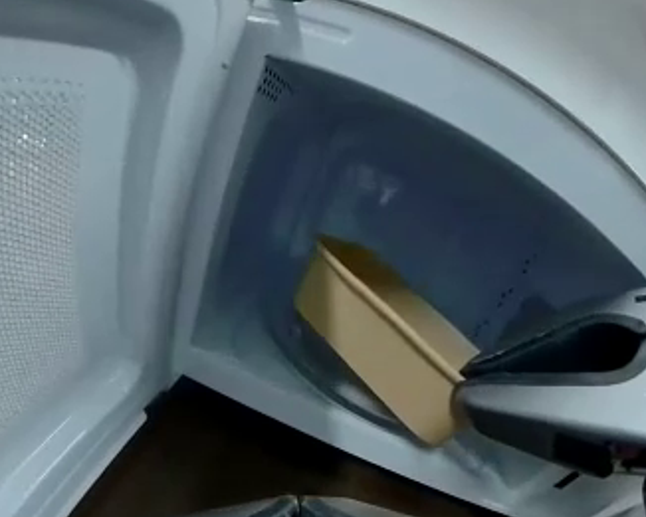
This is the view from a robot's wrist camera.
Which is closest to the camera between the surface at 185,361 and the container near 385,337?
container near 385,337
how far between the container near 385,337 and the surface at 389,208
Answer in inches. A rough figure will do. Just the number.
10
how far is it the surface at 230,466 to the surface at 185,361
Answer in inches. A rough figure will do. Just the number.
3
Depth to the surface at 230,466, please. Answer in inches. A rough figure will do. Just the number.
6
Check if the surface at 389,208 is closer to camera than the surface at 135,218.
nope
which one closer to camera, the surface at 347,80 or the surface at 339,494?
surface at 347,80
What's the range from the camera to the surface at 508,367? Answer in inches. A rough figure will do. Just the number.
5
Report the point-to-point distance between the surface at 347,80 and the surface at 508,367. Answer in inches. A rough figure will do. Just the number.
6
